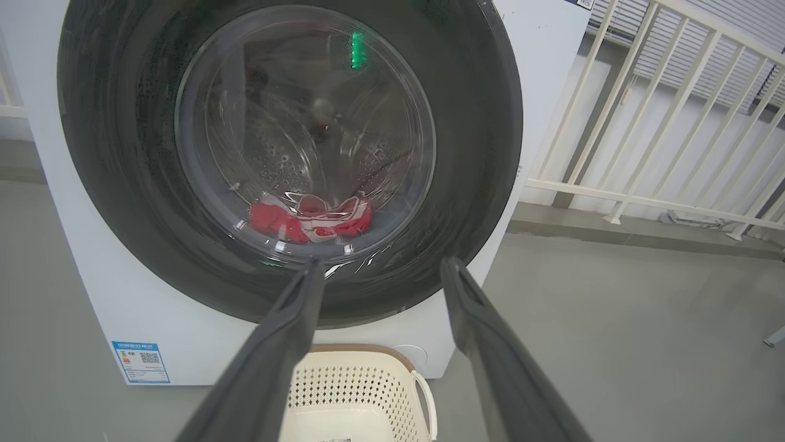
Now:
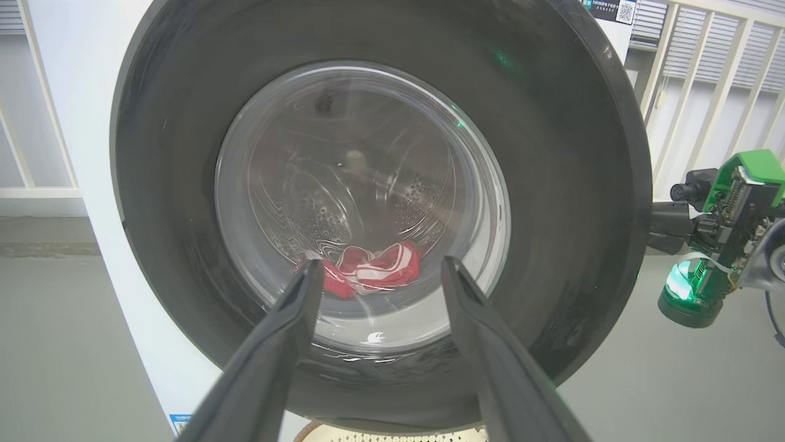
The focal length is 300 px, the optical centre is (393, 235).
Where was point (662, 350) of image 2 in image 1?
[583, 322]
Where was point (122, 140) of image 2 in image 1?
[72, 47]
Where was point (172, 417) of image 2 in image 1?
[114, 344]
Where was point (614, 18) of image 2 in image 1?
[576, 2]
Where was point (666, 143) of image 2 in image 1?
[624, 140]
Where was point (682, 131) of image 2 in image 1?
[639, 130]
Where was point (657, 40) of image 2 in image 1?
[633, 37]
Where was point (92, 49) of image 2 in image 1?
out of view
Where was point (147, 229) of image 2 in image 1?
[94, 145]
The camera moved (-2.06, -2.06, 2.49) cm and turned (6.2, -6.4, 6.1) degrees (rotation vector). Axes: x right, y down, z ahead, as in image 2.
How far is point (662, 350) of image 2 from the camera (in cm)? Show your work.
Same point in image 1: (583, 322)
Lens distortion: too large to triangulate
Estimated depth: about 82.4 cm
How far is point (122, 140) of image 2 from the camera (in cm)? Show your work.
Same point in image 1: (72, 47)
Lens distortion: too large to triangulate
Estimated depth: about 26.3 cm
